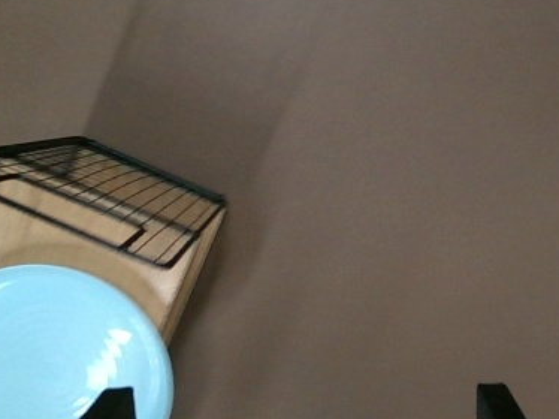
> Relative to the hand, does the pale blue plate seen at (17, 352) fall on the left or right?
left
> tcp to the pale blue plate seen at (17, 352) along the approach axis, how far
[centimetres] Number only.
25.2
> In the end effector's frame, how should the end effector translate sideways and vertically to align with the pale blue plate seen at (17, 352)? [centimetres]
22.8 to the left; 9.4 down
